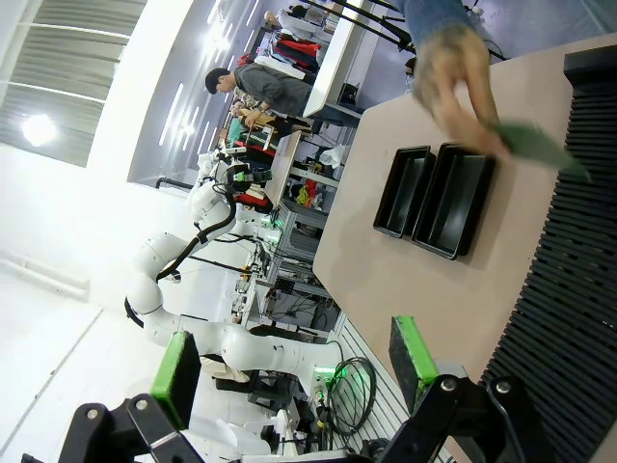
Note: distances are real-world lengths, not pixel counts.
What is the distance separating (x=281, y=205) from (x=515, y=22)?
2226 mm

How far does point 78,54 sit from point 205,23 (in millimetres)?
1891

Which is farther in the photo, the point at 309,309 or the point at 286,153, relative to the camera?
the point at 309,309

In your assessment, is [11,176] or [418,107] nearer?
[418,107]

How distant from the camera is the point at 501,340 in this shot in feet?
1.167

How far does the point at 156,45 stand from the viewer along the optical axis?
3346 mm

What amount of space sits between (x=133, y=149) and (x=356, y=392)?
367.8 centimetres

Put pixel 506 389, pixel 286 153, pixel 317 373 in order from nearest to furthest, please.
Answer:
pixel 506 389, pixel 317 373, pixel 286 153

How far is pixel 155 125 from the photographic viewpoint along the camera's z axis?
399.4 cm

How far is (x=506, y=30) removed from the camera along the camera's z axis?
1523mm

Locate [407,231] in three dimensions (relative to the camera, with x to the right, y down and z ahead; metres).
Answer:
(0.192, -0.016, 0.665)

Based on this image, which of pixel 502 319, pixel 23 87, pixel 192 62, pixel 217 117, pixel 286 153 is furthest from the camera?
pixel 217 117

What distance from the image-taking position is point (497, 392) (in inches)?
3.44

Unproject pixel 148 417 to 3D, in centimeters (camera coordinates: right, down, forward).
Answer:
(-4.8, 5.3, 8.8)

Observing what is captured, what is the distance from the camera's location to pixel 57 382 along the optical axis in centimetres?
234.6

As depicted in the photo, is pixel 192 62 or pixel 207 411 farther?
pixel 192 62

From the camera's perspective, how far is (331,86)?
5.952 ft

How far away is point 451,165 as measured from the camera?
0.579 metres

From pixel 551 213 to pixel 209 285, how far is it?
8.664 ft

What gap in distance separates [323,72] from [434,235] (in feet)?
5.956

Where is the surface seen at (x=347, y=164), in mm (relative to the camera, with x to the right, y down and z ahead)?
(130, -255, 1159)

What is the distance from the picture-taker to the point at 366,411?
850mm

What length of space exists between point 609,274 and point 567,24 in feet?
5.314
